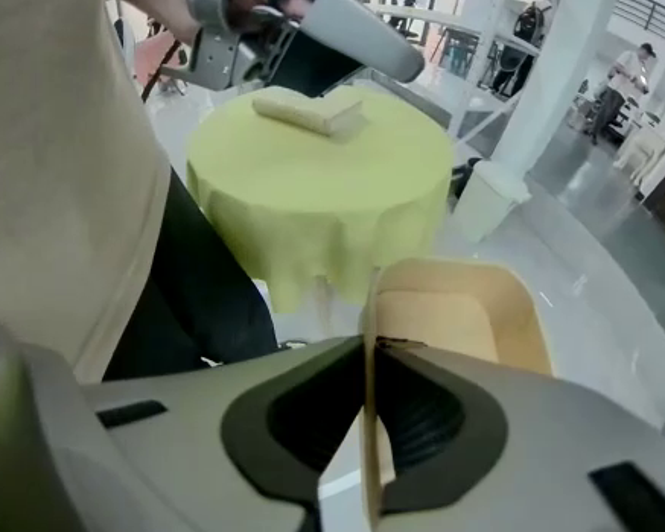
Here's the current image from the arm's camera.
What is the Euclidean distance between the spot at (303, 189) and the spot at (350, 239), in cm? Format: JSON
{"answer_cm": 10.6}

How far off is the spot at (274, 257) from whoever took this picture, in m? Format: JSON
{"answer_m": 0.381}

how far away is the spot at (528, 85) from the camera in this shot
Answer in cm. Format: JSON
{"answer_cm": 71.1}

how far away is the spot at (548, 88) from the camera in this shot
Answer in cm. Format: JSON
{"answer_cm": 62.3}

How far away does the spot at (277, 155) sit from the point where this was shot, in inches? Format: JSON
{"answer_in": 15.0}

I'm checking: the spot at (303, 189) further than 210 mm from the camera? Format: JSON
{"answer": true}

